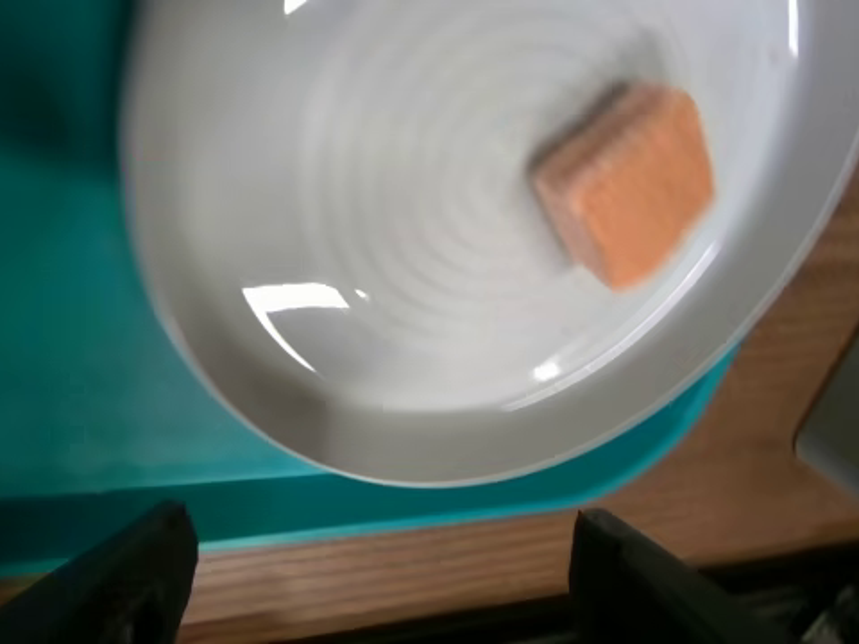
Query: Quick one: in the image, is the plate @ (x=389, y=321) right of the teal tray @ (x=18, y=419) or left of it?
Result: right
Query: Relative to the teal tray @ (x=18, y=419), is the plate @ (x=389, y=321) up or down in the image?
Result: up
